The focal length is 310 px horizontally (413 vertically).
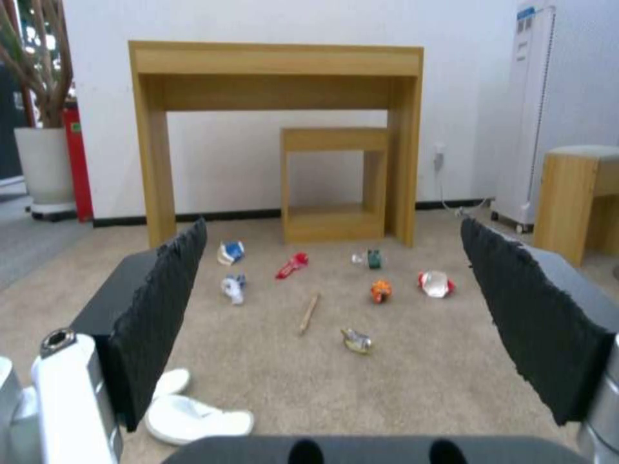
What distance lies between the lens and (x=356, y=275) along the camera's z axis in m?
1.38

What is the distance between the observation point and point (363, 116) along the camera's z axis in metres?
2.14

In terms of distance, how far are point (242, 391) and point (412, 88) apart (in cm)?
131.8

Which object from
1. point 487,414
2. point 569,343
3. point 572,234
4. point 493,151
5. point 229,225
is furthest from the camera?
point 493,151

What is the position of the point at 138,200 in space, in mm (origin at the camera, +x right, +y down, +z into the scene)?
(-1113, -146, 2000)

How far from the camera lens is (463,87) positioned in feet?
7.21

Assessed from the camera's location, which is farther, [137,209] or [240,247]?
[137,209]

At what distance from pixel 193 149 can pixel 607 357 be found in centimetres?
214.9

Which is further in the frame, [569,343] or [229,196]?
[229,196]

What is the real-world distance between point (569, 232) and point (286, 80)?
1.53m

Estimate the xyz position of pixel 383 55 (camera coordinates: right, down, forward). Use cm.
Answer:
(35.7, -63.3, 148.0)

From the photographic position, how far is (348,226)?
1741 mm

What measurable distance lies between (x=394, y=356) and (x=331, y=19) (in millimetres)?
1692

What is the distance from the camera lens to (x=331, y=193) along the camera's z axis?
7.119ft

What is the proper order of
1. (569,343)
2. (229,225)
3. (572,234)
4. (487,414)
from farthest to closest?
(229,225), (572,234), (487,414), (569,343)

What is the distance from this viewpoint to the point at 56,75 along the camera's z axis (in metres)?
2.10

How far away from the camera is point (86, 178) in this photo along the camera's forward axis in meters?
2.06

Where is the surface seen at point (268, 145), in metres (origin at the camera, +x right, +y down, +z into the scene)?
(-0.276, -0.430, 2.074)

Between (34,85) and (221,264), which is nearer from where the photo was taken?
(221,264)

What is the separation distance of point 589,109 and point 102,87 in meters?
2.85

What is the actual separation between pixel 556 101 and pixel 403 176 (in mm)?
926

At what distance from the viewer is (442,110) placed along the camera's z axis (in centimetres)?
220.8

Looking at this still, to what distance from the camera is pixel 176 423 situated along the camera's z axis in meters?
0.69
